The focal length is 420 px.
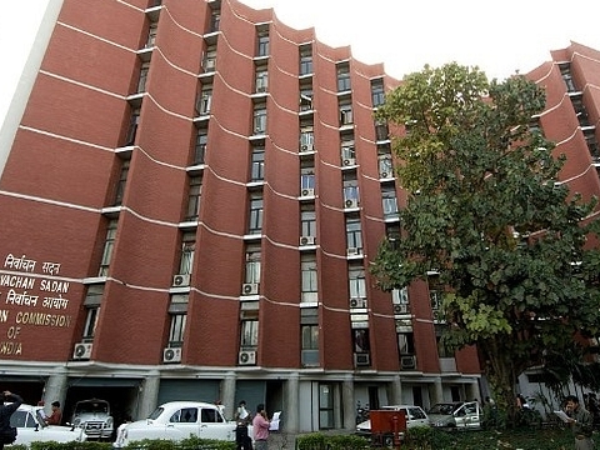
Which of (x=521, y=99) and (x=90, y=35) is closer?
(x=521, y=99)

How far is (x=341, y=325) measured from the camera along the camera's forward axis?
24.1 metres

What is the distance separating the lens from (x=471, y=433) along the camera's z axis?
1456 centimetres

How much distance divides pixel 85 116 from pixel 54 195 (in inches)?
178

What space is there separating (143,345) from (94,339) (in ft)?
7.13

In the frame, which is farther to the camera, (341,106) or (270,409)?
(341,106)

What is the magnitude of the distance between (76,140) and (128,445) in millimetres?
15357

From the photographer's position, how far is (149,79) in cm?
2246

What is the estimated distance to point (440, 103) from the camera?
65.4ft

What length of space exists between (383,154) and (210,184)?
14176mm

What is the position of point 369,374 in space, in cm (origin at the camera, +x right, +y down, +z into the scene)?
(388, 834, 2354)

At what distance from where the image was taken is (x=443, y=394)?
88.8 feet

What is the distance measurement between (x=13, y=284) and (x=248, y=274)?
10679 millimetres

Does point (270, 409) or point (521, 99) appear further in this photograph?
point (270, 409)

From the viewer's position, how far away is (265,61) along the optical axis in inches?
1123

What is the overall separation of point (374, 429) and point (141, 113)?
59.3 ft

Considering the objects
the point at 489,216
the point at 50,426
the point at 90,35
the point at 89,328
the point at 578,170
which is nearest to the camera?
the point at 50,426

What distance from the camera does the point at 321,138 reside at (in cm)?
2884

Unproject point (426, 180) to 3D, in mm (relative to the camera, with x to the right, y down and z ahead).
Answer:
(5535, -1933, 18357)

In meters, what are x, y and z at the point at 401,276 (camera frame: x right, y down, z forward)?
(3.80, 1.93, 15.70)

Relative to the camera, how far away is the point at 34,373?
16533mm

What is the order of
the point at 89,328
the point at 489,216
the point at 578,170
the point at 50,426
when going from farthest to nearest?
the point at 578,170, the point at 89,328, the point at 489,216, the point at 50,426

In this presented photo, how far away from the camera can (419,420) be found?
19.5 meters
